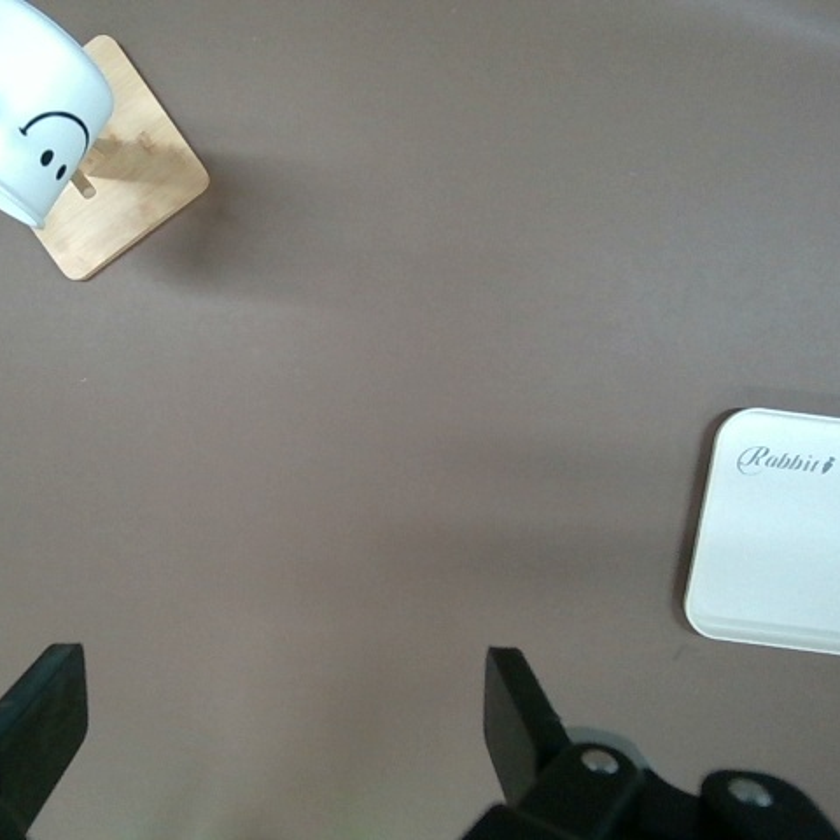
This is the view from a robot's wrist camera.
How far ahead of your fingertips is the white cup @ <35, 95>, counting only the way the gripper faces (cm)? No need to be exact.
20
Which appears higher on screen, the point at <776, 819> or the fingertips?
the fingertips
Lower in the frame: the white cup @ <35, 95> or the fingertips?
the fingertips
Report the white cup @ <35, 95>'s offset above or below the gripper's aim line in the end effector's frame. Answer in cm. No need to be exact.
22 up
